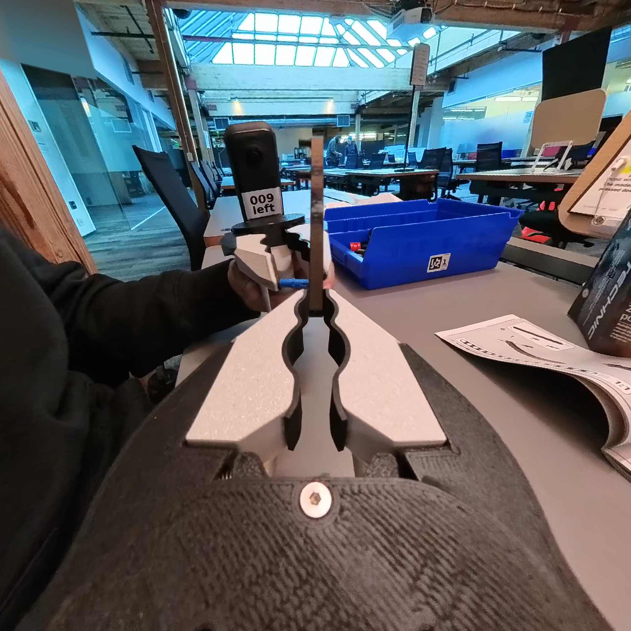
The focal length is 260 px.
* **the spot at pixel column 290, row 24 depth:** 194.2 inches.
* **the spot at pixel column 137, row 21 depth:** 168.8 inches.
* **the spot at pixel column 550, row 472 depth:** 7.0 inches.
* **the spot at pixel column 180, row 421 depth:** 2.7 inches.
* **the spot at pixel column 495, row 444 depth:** 2.5 inches.
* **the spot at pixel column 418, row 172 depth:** 123.4 inches.
